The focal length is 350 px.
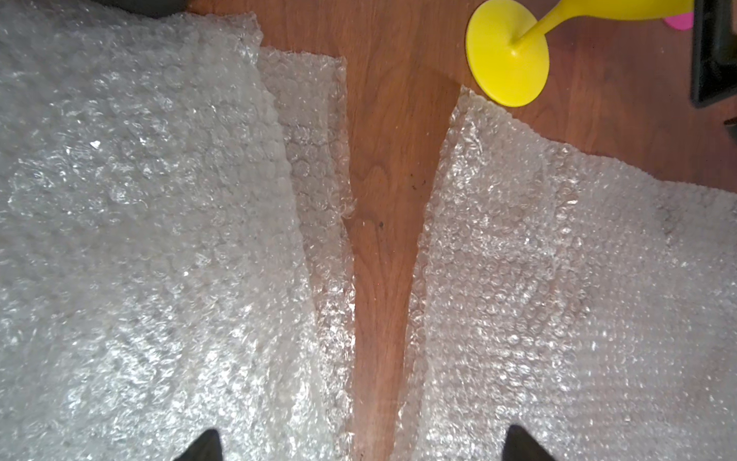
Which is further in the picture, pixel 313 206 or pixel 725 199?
pixel 725 199

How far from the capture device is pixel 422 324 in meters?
0.226

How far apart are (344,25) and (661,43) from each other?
0.970 ft

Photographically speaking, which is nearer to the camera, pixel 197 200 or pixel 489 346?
pixel 197 200

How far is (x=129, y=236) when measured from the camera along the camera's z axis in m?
0.165

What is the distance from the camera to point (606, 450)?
0.274 meters

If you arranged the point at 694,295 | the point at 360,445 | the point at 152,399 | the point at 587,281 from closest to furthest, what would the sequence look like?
the point at 152,399, the point at 360,445, the point at 587,281, the point at 694,295

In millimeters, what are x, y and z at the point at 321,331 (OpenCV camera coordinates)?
(-28, 56, 203)

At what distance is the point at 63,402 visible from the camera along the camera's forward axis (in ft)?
0.499

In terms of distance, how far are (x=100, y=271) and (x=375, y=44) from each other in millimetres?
192

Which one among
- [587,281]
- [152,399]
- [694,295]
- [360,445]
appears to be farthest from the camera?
[694,295]

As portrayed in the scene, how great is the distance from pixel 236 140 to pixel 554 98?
23.5 cm

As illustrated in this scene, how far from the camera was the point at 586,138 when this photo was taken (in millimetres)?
279

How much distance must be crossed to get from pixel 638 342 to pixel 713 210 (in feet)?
0.483

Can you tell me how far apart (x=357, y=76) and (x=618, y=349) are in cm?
28.4

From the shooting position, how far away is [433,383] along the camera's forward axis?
0.747 ft

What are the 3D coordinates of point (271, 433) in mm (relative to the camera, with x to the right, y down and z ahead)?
(-54, 105, 190)

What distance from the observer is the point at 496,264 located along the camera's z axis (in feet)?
0.807

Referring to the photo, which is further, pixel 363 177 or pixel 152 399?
pixel 363 177

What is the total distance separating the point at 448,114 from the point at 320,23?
0.098 metres

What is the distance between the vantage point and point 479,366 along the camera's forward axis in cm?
23.9

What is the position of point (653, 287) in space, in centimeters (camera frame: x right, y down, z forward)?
(24.4, 4.6, 29.6)

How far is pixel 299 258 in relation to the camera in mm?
197
